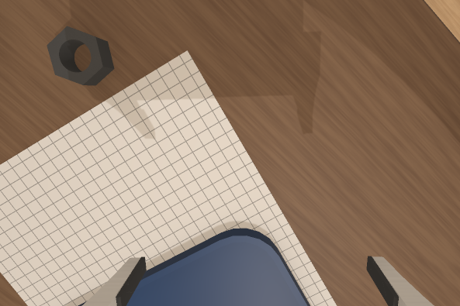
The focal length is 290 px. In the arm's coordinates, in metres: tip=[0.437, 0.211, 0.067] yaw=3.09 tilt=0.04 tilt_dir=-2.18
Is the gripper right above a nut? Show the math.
Nut: at (66, 56)
Going straight down, the gripper lands at: (251, 195)
Error right in the picture ≈ -0.123 m
Error up in the picture ≈ 0.102 m
Picture right, in the arm's axes = (cos(yaw), sin(yaw)) = (cos(3.09), sin(3.09)) = (-0.999, 0.052)
Picture up, in the arm's axes = (-sin(yaw), cos(yaw)) = (-0.052, -0.999)
Move = error right * picture right + error up * picture up = -0.123 * (-0.999, 0.052) + 0.102 * (-0.052, -0.999) = (0.118, -0.108) m
Goal = tip + move = (0.437, 0.211) + (0.118, -0.108) = (0.555, 0.103) m
Length of the move = sqrt(0.118^2 + (-0.108)^2) = 0.160 m
Lined up (within 0.02 m)? 0.160 >= 0.02, so no
